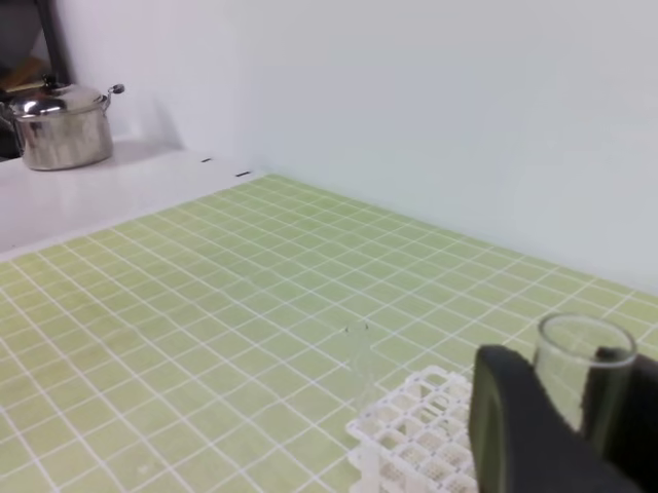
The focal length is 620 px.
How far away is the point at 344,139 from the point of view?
1022 millimetres

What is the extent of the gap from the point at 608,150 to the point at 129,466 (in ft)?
1.954

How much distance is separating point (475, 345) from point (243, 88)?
739 millimetres

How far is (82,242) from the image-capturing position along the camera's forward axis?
95.6cm

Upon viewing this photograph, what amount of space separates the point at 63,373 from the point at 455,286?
45.7 cm

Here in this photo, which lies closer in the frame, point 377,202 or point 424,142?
point 424,142

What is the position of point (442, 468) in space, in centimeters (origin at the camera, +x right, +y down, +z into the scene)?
(8.6, 14.2, 43.6)

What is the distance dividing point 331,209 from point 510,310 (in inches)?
15.40

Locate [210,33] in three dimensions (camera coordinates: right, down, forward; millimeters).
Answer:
(-205, -440, 1199)

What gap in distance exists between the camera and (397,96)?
904 millimetres

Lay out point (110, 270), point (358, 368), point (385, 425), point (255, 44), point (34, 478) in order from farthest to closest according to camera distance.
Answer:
1. point (255, 44)
2. point (110, 270)
3. point (358, 368)
4. point (34, 478)
5. point (385, 425)

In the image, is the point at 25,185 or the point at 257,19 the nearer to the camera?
the point at 257,19

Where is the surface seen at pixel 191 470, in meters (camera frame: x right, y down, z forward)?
(-0.104, 0.170, 0.517)

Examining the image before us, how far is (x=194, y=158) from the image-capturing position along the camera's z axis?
53.23 inches

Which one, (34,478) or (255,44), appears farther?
(255,44)

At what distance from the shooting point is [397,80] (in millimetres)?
892

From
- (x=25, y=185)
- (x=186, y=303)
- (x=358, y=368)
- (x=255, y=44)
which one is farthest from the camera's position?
(x=25, y=185)

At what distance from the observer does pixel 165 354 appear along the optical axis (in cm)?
67.1

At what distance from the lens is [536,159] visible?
0.778 meters

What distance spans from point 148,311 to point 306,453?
317 millimetres

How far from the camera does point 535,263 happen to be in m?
0.811

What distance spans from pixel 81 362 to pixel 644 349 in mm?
579

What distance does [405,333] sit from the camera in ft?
2.245
